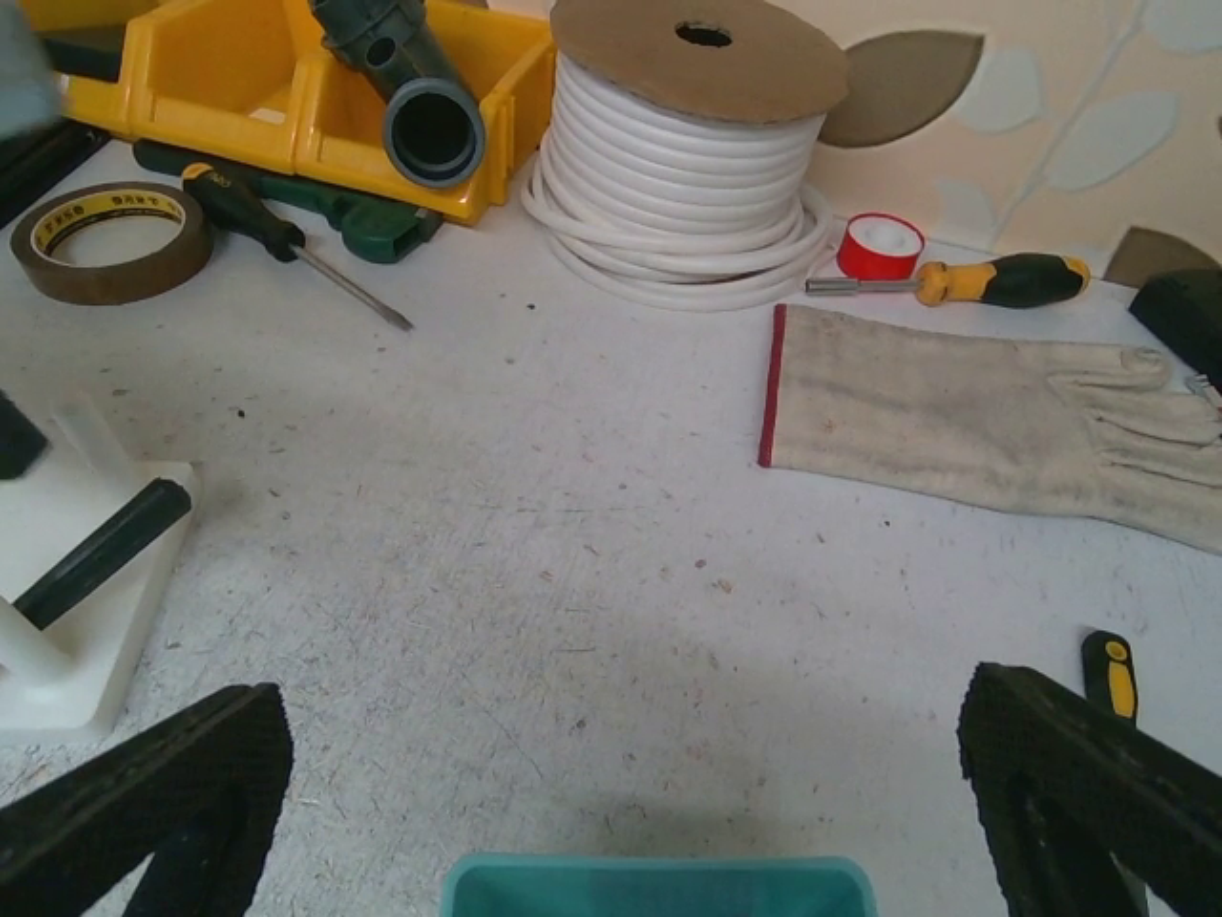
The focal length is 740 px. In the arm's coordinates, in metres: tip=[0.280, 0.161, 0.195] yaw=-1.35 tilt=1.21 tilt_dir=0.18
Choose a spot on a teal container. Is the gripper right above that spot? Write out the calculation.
Teal container: at (485, 883)
Going straight down, the gripper lands: below the image
Error right in the image ≈ -0.022 m
Error up in the image ≈ 0.006 m
Image right, in the arm's axes = (cos(yaw), sin(yaw)) = (cos(-1.35), sin(-1.35)) = (0.219, -0.976)
Image up, in the arm's axes = (-sin(yaw), cos(yaw)) = (0.976, 0.219)
Move = error right × image right + error up × image up = -0.022 × (0.219, -0.976) + 0.006 × (0.976, 0.219) = (0.001, 0.023) m
New position = tip + move = (0.280, 0.161) + (0.001, 0.023) = (0.281, 0.184) m
Distance to move = √(0.001² + 0.023²) = 0.023 m
Lined up (within 0.02 m)? 0.023 ≥ 0.02, so no
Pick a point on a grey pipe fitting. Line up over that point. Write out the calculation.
Grey pipe fitting: at (434, 138)
Going straight down, the gripper lands: below the image
Error right in the image ≈ -0.097 m
Error up in the image ≈ 0.388 m
Image right, in the arm's axes = (cos(yaw), sin(yaw)) = (cos(-1.35), sin(-1.35)) = (0.219, -0.976)
Image up, in the arm's axes = (-sin(yaw), cos(yaw)) = (0.976, 0.219)
Move = error right × image right + error up × image up = -0.097 × (0.219, -0.976) + 0.388 × (0.976, 0.219) = (0.357, 0.180) m
New position = tip + move = (0.280, 0.161) + (0.357, 0.180) = (0.637, 0.341) m
Distance to move = √(0.357² + 0.180²) = 0.400 m
Lined up already (within 0.02 m)? 0.400 ≥ 0.02, so no
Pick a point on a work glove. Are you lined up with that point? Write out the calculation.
Work glove: at (1045, 428)
Going straight down, the gripper lands: below the image
Error right in the image ≈ 0.230 m
Error up in the image ≈ 0.223 m
Image right, in the arm's axes = (cos(yaw), sin(yaw)) = (cos(-1.35), sin(-1.35)) = (0.219, -0.976)
Image up, in the arm's axes = (-sin(yaw), cos(yaw)) = (0.976, 0.219)
Move = error right × image right + error up × image up = 0.230 × (0.219, -0.976) + 0.223 × (0.976, 0.219) = (0.268, -0.176) m
New position = tip + move = (0.280, 0.161) + (0.268, -0.176) = (0.548, -0.015) m
Distance to move = √(0.268² + (-0.176)²) = 0.321 m
Lined up (within 0.02 m)? 0.321 ≥ 0.02, so no
